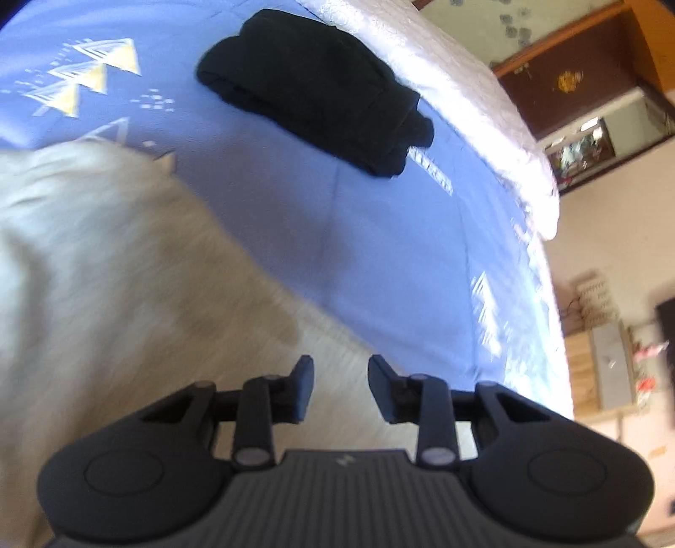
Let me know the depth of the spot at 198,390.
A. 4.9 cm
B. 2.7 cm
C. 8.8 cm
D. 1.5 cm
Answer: C.
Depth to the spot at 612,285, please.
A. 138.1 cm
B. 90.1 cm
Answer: A.
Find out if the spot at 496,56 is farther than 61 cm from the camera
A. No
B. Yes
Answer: B.
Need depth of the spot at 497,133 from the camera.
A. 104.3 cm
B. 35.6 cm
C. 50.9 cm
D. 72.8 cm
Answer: D.
